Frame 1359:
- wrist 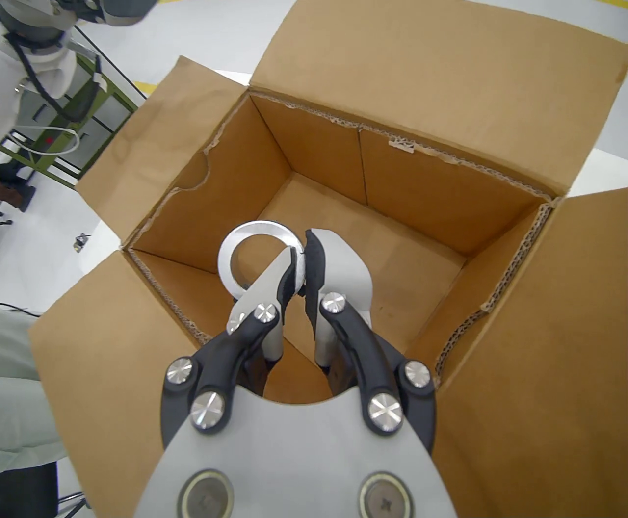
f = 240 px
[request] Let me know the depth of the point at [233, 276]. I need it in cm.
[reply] 12.8 centimetres
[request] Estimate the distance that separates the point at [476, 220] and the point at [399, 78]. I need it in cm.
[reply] 13.9 centimetres
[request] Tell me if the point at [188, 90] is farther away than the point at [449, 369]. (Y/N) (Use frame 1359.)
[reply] Y
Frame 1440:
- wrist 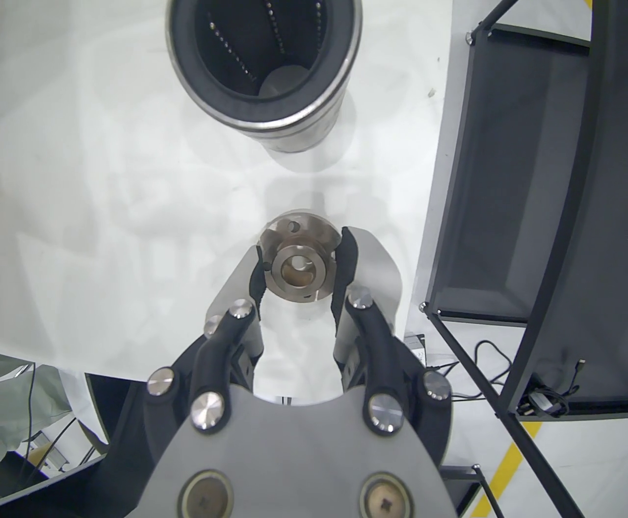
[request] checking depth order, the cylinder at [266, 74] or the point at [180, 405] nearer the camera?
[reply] the point at [180, 405]
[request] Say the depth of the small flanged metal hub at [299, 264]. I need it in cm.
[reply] 11.9 centimetres
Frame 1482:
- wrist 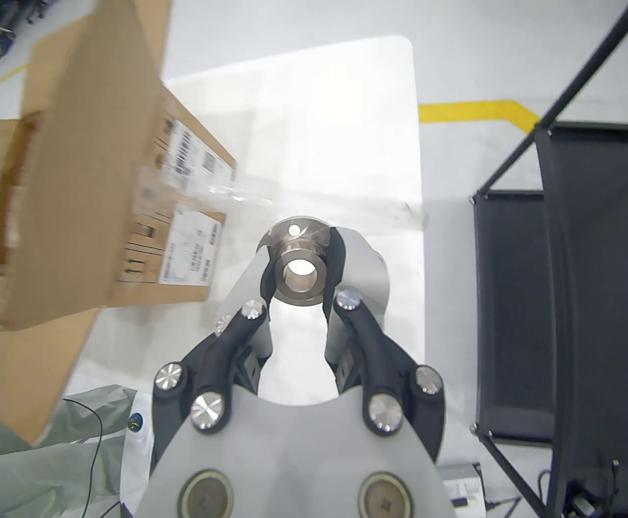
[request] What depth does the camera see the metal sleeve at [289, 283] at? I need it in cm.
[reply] 12.7 centimetres
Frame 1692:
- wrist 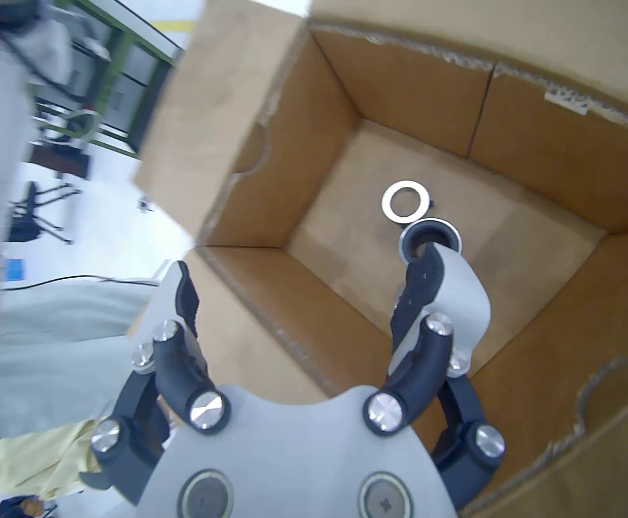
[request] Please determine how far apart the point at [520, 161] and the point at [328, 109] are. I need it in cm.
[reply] 19.1 centimetres
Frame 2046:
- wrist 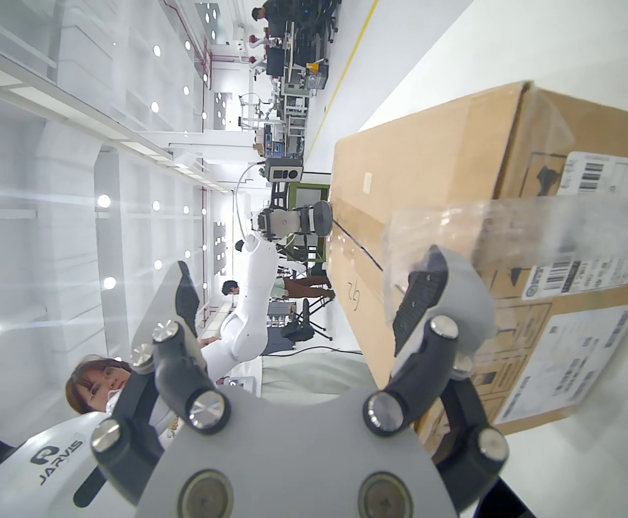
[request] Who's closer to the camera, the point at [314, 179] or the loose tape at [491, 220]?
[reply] the loose tape at [491, 220]
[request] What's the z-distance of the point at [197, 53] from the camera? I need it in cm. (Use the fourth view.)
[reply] 21.7 centimetres
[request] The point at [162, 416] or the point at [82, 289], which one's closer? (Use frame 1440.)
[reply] the point at [162, 416]
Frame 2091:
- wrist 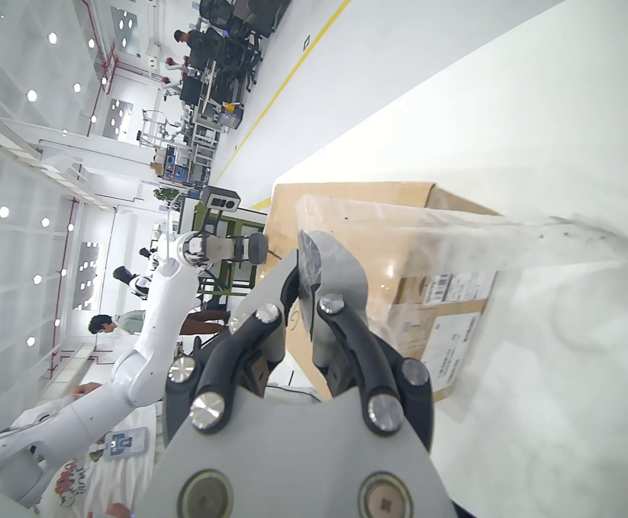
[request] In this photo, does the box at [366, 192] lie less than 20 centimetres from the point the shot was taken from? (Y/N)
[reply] N
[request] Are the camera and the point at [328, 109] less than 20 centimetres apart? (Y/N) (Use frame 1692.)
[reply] N
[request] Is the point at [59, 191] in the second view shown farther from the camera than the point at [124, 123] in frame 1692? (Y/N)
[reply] N
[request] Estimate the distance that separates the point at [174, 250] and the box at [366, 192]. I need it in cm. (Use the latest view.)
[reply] 40.5 centimetres
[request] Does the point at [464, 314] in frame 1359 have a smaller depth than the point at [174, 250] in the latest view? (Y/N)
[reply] Y
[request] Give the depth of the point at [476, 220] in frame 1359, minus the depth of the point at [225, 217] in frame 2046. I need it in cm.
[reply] -647.8 centimetres
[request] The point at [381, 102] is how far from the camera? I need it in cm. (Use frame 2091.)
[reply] 126.9 centimetres
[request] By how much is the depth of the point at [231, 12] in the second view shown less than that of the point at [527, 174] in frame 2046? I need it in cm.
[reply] 2.2 centimetres
